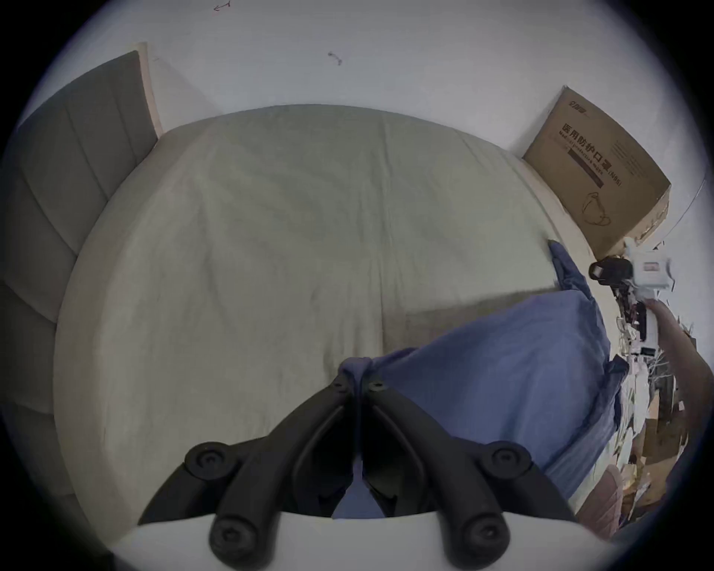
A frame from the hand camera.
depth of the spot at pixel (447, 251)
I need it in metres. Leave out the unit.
0.25
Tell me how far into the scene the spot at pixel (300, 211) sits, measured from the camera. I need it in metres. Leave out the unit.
0.24
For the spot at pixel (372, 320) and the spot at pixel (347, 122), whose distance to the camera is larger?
spot at pixel (347, 122)
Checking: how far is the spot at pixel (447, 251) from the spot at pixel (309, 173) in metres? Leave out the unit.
0.23
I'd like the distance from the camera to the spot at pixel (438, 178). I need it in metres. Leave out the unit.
0.34
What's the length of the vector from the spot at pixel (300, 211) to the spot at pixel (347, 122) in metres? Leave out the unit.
0.36
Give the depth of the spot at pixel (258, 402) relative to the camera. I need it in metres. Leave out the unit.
0.14
